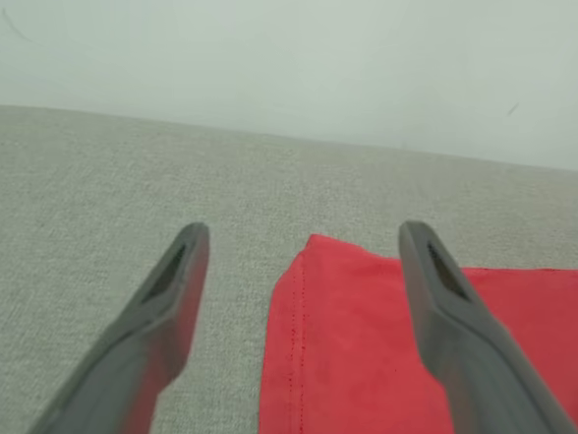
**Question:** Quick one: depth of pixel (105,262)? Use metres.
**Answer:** 0.242

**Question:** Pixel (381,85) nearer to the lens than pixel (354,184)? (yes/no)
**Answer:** No.

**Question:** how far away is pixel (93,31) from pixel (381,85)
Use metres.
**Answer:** 0.298

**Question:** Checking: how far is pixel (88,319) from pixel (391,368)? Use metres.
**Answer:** 0.134

